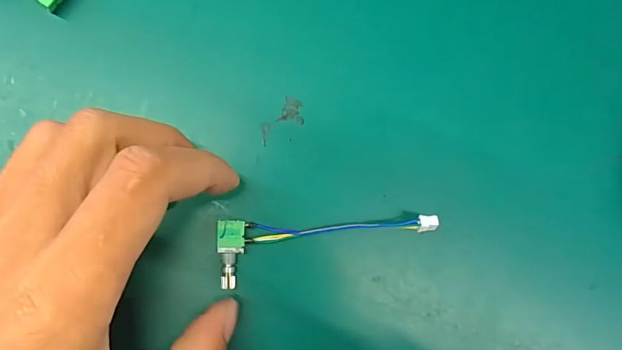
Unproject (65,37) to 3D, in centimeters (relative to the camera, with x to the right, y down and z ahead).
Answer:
(-11.1, -6.2, 18.2)

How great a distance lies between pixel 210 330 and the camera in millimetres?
150

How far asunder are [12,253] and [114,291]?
0.03 m

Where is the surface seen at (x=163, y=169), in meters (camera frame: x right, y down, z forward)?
(-0.045, -0.002, 0.127)

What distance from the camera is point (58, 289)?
0.343 ft

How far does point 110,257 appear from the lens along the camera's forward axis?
0.11m

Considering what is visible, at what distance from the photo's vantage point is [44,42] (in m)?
0.18

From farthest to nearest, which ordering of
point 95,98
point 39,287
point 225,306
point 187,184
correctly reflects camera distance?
point 95,98 → point 225,306 → point 187,184 → point 39,287

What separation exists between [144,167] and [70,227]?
0.03 m

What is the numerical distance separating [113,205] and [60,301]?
2.8cm

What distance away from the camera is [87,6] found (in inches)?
7.26

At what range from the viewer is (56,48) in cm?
18.0

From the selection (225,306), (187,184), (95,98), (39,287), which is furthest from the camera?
(95,98)

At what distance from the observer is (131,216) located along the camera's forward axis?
11.9 centimetres

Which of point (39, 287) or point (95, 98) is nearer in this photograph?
point (39, 287)

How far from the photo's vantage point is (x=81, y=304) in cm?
10.6

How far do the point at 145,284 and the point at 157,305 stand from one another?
0.035 ft

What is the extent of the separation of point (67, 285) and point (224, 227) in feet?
0.25

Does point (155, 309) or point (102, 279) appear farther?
point (155, 309)

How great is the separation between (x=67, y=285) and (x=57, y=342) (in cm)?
1.4

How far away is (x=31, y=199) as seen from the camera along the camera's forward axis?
12.1 centimetres

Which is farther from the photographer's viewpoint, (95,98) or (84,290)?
(95,98)

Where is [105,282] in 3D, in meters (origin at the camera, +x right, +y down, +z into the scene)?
(-0.055, 0.029, 0.111)
